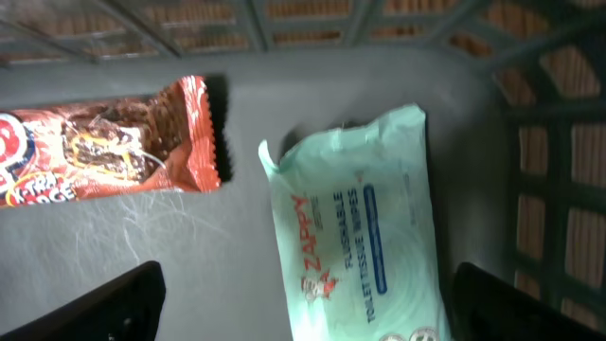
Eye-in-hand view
lateral move to align with the teal packet at column 350, row 183 - right: 0.02 m
remaining fingertip advance to the teal packet at column 350, row 183 - 0.04 m
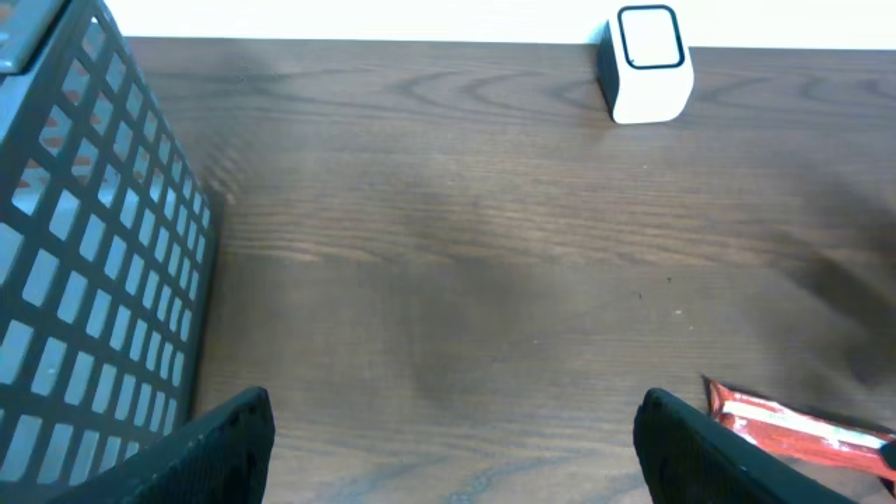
lateral move to align with the orange snack packet at column 819, row 440 - right: 0.30 m
remaining fingertip advance to the orange snack packet at column 819, row 440 - 0.19 m
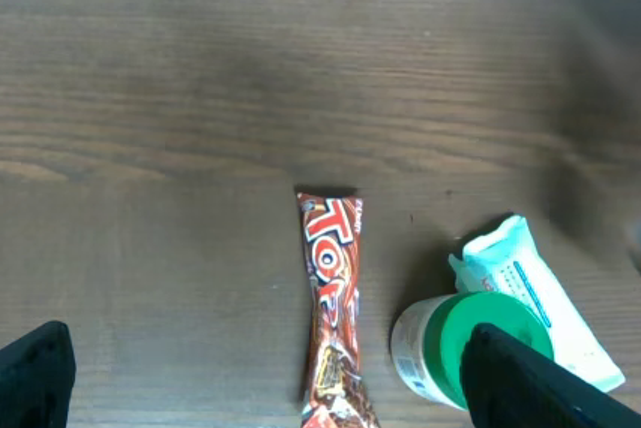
lateral move to align with the crinkly packet at column 340, row 422 - right: 0.05 m
remaining fingertip advance to the crinkly packet at column 340, row 422 - 0.13 m
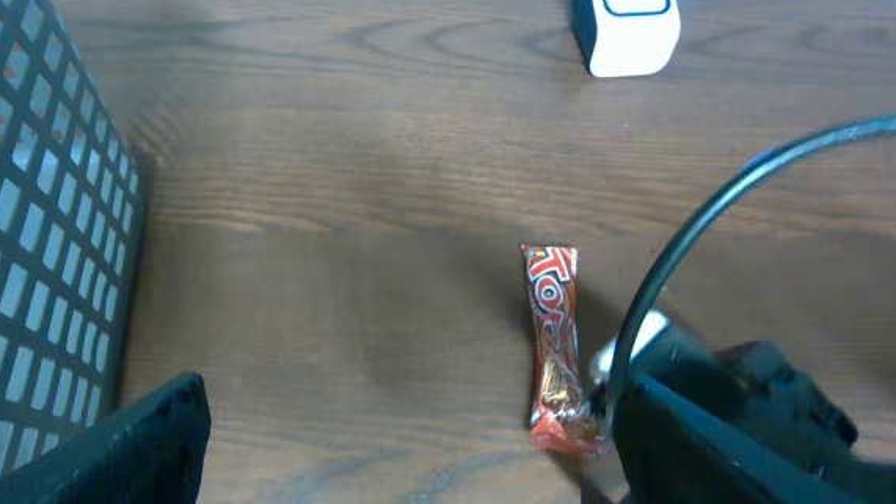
lateral move to align with the orange snack packet at column 564, row 424 - right: 0.11 m
remaining fingertip advance to the orange snack packet at column 564, row 424 - 0.19 m
